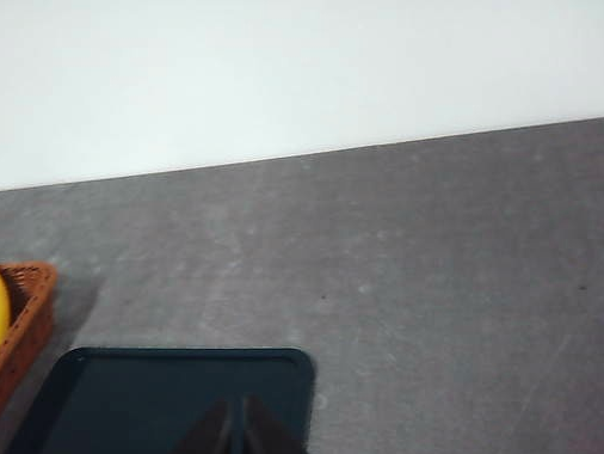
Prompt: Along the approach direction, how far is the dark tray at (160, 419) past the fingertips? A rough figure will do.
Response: 30 centimeters

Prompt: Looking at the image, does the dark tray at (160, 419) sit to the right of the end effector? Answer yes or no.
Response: no

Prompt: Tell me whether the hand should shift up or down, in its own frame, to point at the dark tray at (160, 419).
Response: down

